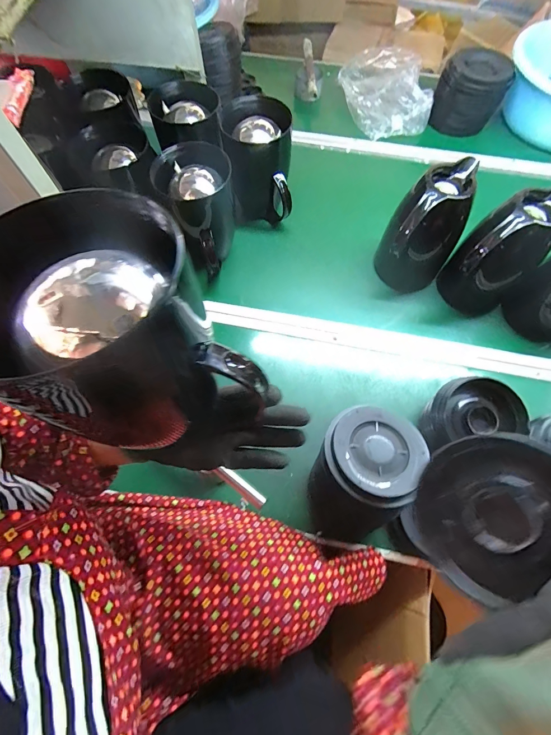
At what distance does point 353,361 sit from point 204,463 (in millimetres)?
397

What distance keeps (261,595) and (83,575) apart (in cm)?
18.4

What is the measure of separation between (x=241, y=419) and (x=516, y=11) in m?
2.73

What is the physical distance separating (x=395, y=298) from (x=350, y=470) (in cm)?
43.7

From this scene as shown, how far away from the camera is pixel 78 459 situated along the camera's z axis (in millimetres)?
309

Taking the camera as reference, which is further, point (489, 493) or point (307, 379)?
point (307, 379)

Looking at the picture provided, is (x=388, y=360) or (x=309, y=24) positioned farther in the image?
(x=309, y=24)

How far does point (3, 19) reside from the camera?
410 mm

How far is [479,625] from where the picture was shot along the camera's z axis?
210mm

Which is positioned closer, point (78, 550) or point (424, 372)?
point (78, 550)

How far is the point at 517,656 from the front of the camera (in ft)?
0.61

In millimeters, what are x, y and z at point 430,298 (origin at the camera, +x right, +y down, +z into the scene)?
(307, -137, 639)

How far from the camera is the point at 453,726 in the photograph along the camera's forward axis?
194 millimetres

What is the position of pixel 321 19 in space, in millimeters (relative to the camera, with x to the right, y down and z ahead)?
(175, -1315, 1223)

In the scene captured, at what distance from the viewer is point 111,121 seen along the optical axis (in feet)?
1.94

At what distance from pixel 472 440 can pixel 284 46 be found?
70.00 inches

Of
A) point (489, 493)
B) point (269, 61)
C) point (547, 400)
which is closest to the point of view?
point (489, 493)

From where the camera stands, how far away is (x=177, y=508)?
0.45 metres

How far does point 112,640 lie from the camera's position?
24.9cm

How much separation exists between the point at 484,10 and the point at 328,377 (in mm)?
2572

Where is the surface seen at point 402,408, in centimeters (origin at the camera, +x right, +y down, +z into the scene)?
(22.1, 7.0, 56.1)

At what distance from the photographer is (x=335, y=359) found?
0.64 m

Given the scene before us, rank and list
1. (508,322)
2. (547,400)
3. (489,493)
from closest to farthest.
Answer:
(489,493) → (547,400) → (508,322)
